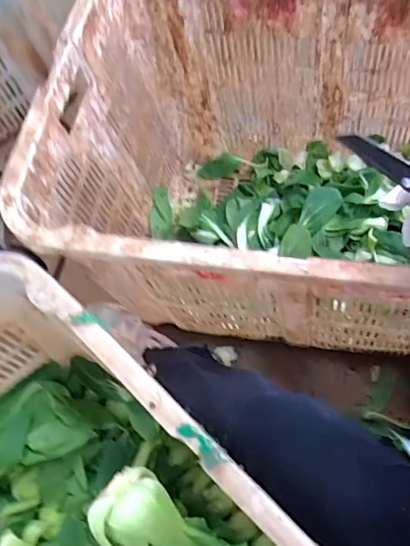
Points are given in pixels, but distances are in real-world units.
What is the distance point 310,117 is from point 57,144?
0.461 meters

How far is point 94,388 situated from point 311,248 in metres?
0.404

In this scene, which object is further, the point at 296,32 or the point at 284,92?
the point at 284,92

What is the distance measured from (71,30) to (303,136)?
436 mm

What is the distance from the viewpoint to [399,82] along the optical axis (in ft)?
2.531

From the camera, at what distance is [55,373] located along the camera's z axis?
72.2 centimetres

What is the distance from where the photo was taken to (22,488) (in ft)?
2.324

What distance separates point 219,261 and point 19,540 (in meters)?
0.467

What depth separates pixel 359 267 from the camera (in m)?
0.459

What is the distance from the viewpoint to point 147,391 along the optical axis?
0.451 metres

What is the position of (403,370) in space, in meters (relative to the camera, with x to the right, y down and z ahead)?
(0.339, 0.167, 0.732)

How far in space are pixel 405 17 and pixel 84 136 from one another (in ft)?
1.581

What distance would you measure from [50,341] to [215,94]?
20.28 inches

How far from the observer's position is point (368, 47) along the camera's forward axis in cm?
73.8

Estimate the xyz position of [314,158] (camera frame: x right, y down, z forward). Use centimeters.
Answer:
(21.7, -20.8, 90.7)

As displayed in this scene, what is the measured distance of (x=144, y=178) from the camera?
0.878m

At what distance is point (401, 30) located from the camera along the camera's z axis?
2.315 feet

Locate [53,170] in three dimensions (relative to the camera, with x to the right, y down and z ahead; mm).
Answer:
(-179, -118, 653)

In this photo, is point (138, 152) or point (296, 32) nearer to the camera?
point (296, 32)

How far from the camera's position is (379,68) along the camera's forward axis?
76.6 cm
